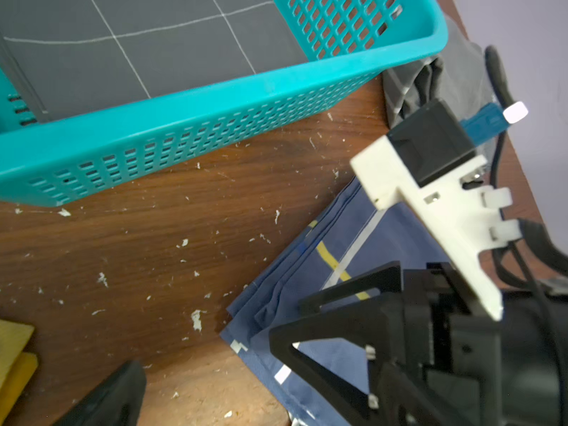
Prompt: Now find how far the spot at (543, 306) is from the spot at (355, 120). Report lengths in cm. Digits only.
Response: 23.3

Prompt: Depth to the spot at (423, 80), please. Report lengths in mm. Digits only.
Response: 268

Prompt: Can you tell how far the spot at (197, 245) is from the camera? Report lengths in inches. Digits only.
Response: 7.1

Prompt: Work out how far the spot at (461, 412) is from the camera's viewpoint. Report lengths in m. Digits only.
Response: 0.090

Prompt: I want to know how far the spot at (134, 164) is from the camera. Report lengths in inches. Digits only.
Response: 5.4

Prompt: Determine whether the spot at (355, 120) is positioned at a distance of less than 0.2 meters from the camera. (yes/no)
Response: no

